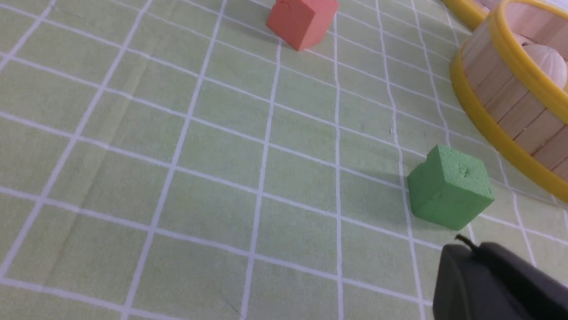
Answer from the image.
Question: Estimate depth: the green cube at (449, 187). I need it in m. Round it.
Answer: 0.27 m

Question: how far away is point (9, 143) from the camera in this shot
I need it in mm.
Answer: 211 mm

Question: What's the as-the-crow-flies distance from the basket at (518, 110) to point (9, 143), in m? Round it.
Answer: 0.34 m

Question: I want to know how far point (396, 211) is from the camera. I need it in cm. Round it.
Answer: 28 cm

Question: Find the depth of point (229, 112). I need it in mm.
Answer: 282 mm

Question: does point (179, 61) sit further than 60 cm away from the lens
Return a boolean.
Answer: false

